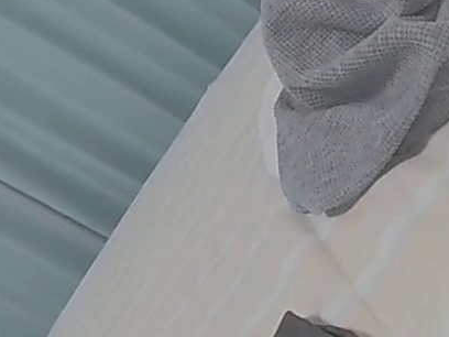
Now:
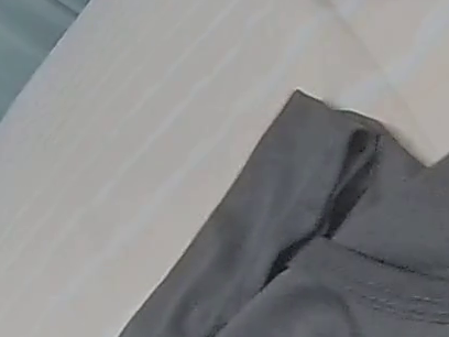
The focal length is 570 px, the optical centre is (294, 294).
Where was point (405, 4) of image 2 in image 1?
[366, 225]
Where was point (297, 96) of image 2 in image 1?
[289, 316]
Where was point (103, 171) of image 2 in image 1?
out of view
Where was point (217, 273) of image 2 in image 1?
out of view
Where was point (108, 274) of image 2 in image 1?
out of view
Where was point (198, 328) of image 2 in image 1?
out of view
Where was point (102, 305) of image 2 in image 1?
out of view
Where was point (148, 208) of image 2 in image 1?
out of view
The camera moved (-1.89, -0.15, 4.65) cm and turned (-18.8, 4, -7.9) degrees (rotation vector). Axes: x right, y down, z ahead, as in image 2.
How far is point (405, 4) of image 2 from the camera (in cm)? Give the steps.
Same point in image 1: (366, 225)
Lens distortion: too large to triangulate
Depth ≈ 23.1 cm
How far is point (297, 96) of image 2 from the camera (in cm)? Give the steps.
Same point in image 1: (289, 316)
Lens distortion: too large to triangulate
Depth ≈ 23.2 cm
